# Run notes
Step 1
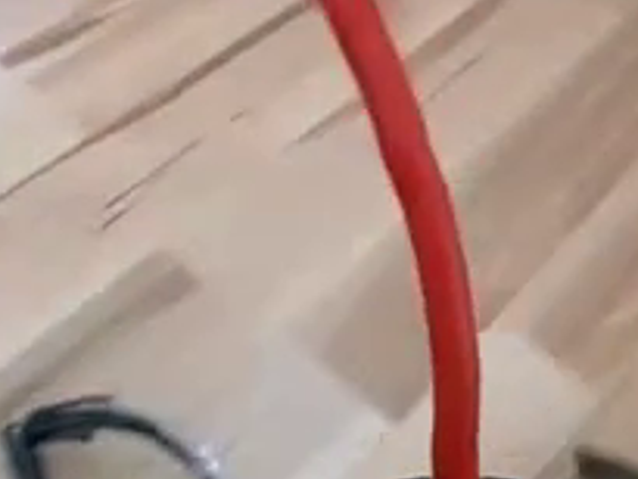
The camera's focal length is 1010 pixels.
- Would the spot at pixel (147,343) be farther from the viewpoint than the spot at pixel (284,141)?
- no
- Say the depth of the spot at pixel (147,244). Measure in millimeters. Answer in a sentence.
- From the lens, the spot at pixel (147,244) is about 301 mm away.
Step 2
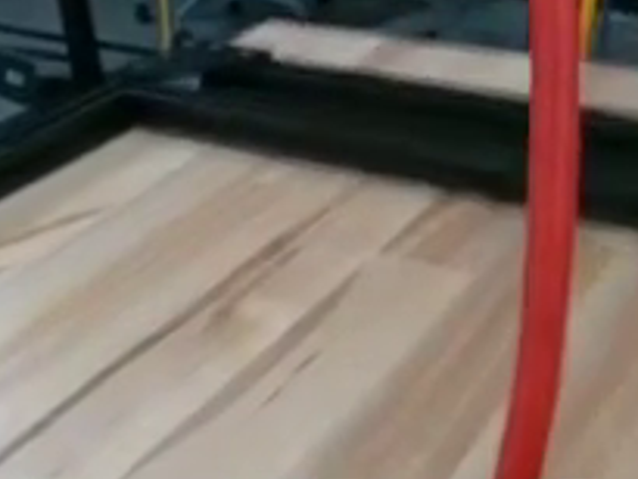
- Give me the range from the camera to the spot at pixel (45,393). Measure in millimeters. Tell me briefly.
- The depth of the spot at pixel (45,393) is 345 mm.
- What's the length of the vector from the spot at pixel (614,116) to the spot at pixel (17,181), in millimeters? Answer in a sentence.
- The straight-line distance between the spot at pixel (614,116) and the spot at pixel (17,181) is 285 mm.
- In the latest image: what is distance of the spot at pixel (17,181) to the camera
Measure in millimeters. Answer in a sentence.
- The scene depth at the spot at pixel (17,181) is 494 mm.
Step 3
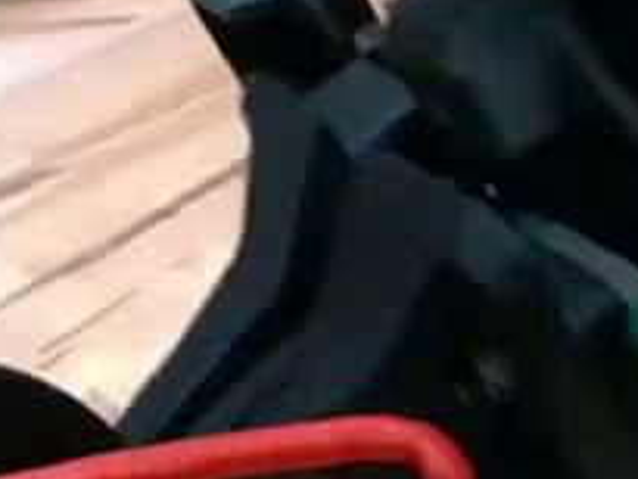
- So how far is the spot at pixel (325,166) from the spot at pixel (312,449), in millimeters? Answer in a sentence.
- From the spot at pixel (325,166) to the spot at pixel (312,449) it is 43 mm.
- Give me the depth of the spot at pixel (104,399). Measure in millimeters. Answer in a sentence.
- Looking through the camera, the spot at pixel (104,399) is about 305 mm away.
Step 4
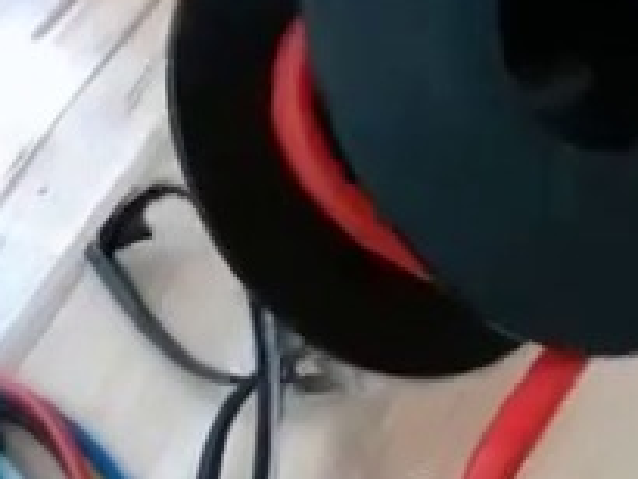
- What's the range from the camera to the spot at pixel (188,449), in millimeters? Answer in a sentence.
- Seen from the camera, the spot at pixel (188,449) lies at a depth of 275 mm.
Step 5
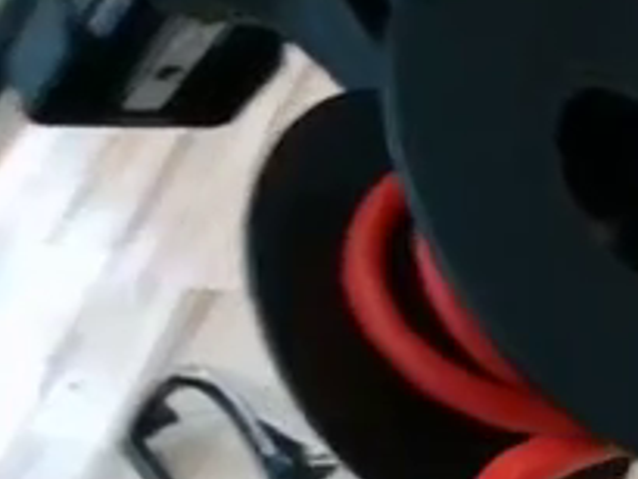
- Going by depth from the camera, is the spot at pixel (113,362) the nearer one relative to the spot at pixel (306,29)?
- no
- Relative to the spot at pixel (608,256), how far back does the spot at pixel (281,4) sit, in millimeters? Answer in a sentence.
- The front-to-back separation from the spot at pixel (608,256) back to the spot at pixel (281,4) is 64 mm.
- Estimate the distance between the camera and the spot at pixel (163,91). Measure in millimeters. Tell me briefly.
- The depth of the spot at pixel (163,91) is 233 mm.
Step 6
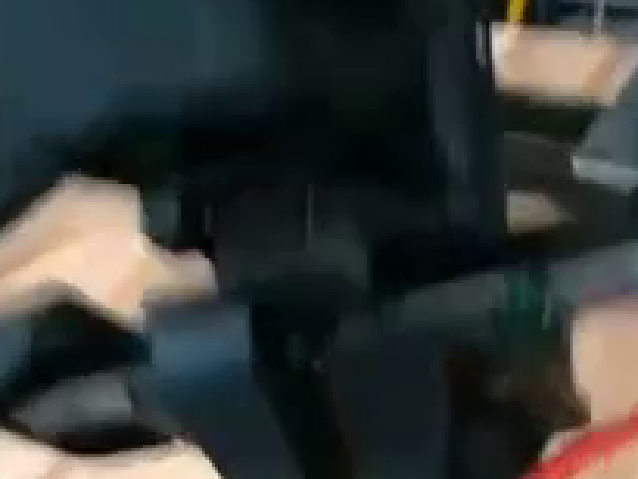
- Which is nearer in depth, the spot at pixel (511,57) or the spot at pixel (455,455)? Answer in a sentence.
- Weighing the spot at pixel (511,57) against the spot at pixel (455,455) for camera distance, the nearer is the spot at pixel (455,455).
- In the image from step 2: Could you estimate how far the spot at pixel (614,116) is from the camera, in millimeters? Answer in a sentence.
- The spot at pixel (614,116) appears at a camera distance of 477 mm.
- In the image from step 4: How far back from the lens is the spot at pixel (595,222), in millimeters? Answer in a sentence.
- The range from the camera to the spot at pixel (595,222) is 100 mm.
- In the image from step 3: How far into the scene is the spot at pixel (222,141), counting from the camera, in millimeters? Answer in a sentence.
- The camera is separated from the spot at pixel (222,141) by 404 mm.
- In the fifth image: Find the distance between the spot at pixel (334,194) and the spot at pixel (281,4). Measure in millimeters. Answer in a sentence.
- The spot at pixel (334,194) and the spot at pixel (281,4) sit about 60 mm from each other.
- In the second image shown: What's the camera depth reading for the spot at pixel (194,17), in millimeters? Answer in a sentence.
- The spot at pixel (194,17) has a depth from the camera of 3538 mm.
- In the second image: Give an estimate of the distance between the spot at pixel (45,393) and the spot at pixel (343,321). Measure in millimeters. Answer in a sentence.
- From the spot at pixel (45,393) to the spot at pixel (343,321) it is 109 mm.
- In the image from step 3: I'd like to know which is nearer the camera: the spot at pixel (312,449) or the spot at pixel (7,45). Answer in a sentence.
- In the comparison between the spot at pixel (312,449) and the spot at pixel (7,45), the closer to the camera is the spot at pixel (312,449).
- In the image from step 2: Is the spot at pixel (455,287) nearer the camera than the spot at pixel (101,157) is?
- yes
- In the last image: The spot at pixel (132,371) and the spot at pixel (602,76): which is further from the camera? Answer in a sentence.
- Of the spot at pixel (132,371) and the spot at pixel (602,76), the one farther from the camera is the spot at pixel (602,76).
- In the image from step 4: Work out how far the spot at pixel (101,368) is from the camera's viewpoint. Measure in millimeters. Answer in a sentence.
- Measured from the camera, the spot at pixel (101,368) is 302 mm away.
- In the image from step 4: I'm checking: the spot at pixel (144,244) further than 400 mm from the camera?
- no
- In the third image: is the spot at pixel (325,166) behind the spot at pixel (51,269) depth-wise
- no
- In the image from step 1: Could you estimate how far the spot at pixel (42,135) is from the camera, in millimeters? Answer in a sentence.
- From the lens, the spot at pixel (42,135) is about 318 mm away.
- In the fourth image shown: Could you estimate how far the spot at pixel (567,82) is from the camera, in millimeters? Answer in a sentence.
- The z-distance from the camera to the spot at pixel (567,82) is 111 mm.
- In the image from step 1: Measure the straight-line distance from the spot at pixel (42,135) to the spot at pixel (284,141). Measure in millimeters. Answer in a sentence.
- Going straight from the spot at pixel (42,135) to the spot at pixel (284,141) covers 77 mm.
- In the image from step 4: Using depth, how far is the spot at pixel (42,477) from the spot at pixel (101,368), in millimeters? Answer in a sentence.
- Taking depth into account, the spot at pixel (42,477) and the spot at pixel (101,368) are 38 mm apart.
